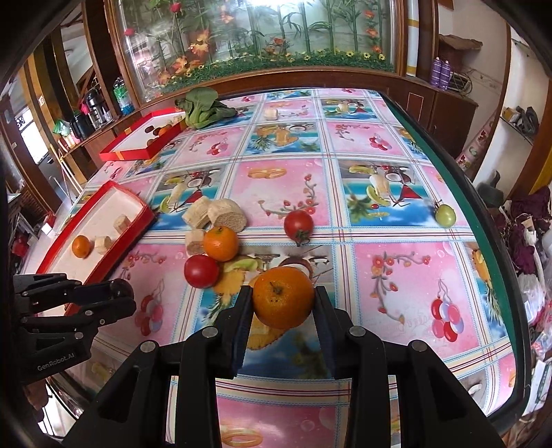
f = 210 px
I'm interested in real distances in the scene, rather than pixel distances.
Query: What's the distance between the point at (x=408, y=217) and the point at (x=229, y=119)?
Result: about 43.8 centimeters
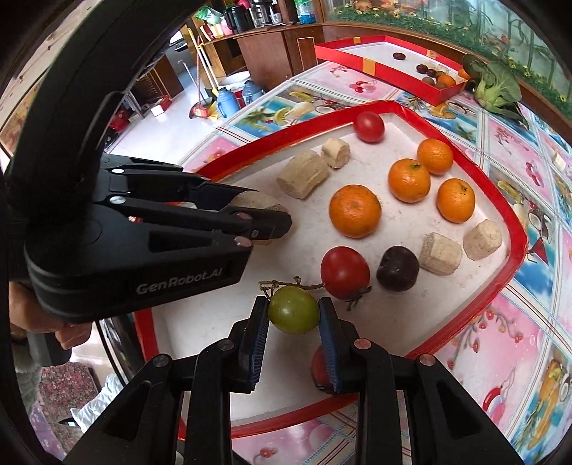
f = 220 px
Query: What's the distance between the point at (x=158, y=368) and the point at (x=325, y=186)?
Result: about 17.0 centimeters
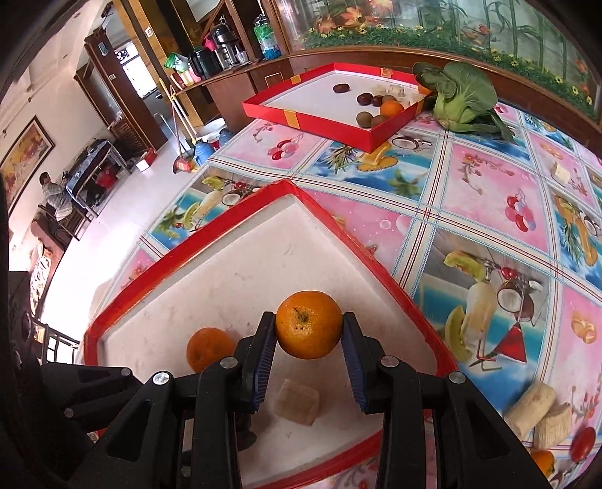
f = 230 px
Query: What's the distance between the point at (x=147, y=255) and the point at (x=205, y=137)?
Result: about 159.9 centimeters
